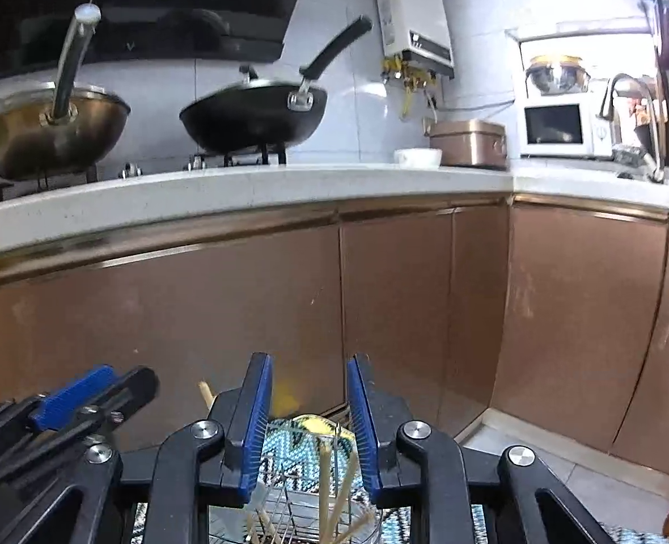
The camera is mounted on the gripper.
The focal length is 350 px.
Operator: depth of the spot at pixel (578,438)
(A) 267.2 centimetres
(B) 38.6 centimetres
(C) 73.6 centimetres
(D) 140.2 centimetres
Robot: (C)
Operator: depth of the spot at pixel (214,240)
(A) 37.3 centimetres
(B) 76.4 centimetres
(C) 53.4 centimetres
(D) 26.0 centimetres
Robot: (A)
Operator: depth of the spot at pixel (398,472)
(A) 13.3 centimetres
(B) 7.2 centimetres
(C) 24.7 centimetres
Robot: (B)
Operator: depth of the spot at pixel (557,22)
(A) 94.4 centimetres
(B) 139.5 centimetres
Robot: (A)
Operator: depth of the spot at pixel (567,408)
(A) 77.0 centimetres
(B) 44.6 centimetres
Robot: (A)
Operator: depth of the spot at pixel (304,350)
(A) 32.7 centimetres
(B) 47.9 centimetres
Robot: (B)
Operator: Is the separation between the spot at pixel (571,269) and the camera under 200 centimetres?
(A) Yes
(B) No
Robot: (A)
